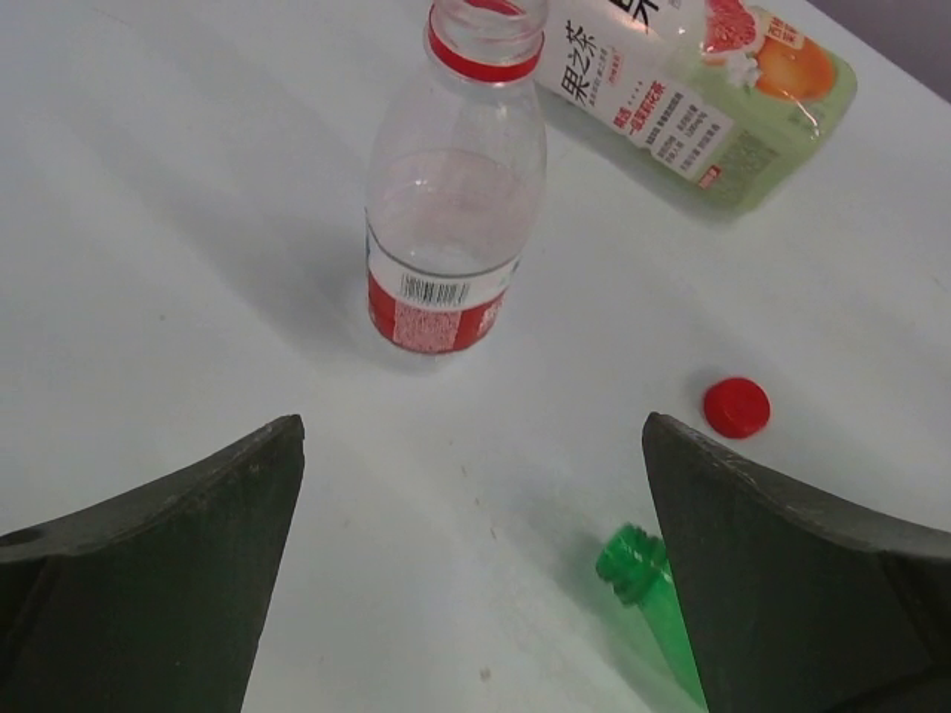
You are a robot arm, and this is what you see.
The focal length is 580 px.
From the camera's view, the space between the wider bottle near (456, 164) and the red cap near (734, 404) lies on which side of the wider bottle near (456, 164), left or right? Answer: Right.
Suppose the red cap near (734, 404) leans over sideways onto the wider bottle near (456, 164). Which side of the red cap near (734, 404) should be propped, left or right, camera's view? Answer: Left.
Would the small green bottle near (632, 563) mostly fit inside a crop of the image's left half? Answer: No.
If you crop this photo from the top edge downward, is the small green bottle near (632, 563) the last of the two to be cut away, compared with the wider bottle near (456, 164)? Answer: Yes.
